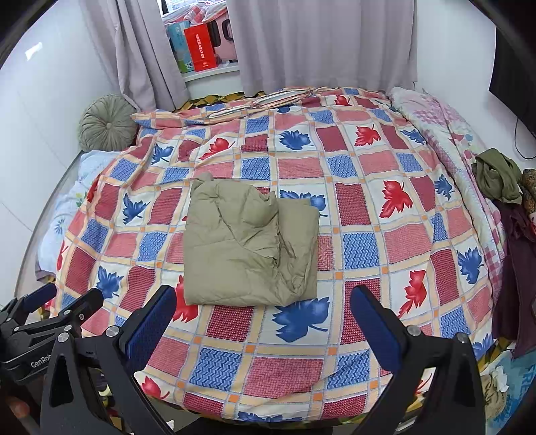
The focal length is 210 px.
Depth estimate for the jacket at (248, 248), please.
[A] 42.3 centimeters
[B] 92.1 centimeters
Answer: A
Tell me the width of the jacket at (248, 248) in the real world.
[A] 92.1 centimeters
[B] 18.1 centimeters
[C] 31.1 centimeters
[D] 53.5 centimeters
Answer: C
